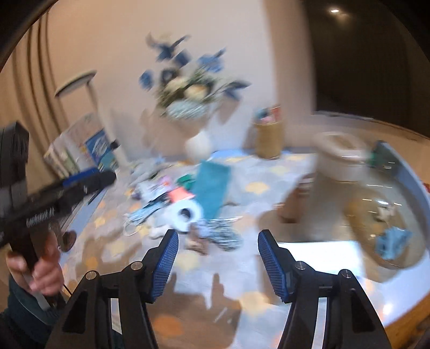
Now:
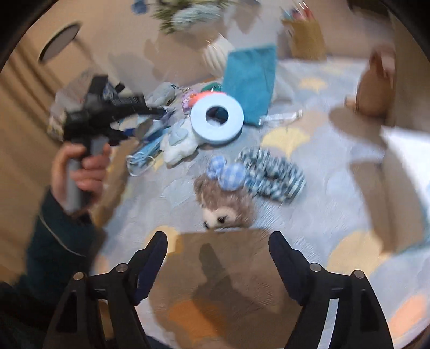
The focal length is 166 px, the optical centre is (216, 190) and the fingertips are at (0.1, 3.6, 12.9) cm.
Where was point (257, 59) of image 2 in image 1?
[218, 174]
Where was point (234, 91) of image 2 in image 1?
[200, 195]
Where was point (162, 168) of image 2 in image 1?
[145, 237]
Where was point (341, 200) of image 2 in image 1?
[246, 275]
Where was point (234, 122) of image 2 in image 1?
[196, 220]
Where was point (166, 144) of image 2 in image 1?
[152, 223]
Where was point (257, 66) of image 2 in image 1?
[218, 180]
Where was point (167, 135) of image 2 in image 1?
[152, 216]
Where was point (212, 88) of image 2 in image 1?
[186, 183]
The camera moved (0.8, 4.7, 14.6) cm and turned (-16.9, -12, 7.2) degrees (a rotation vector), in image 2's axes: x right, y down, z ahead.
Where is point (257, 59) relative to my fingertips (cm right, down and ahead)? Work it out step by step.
Same point in image 1: (218, 174)
Lens distortion: too large to triangulate
Estimated depth ≈ 17.9 cm
Right of the camera ≈ 5.9 cm
Down from the camera ≈ -18.9 cm
Offset = (right, down, depth) - fingertips = (5.9, -18.9, 17.9) - (0.1, 3.6, 12.9) = (5.8, -22.5, 5.0) cm
If I closed now, would that point be between the fingertips? no
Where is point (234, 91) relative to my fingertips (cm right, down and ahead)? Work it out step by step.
Same point in image 1: (200, 195)
Lens distortion: too large to triangulate
Estimated depth ≈ 21.0 cm
Right of the camera ≈ 2.6 cm
Down from the camera ≈ -14.3 cm
Offset = (right, down, depth) - fingertips = (2.6, -14.3, 21.0) - (0.1, 3.6, 12.9) = (2.5, -17.9, 8.1) cm
If I closed now, would that point be between the fingertips? no
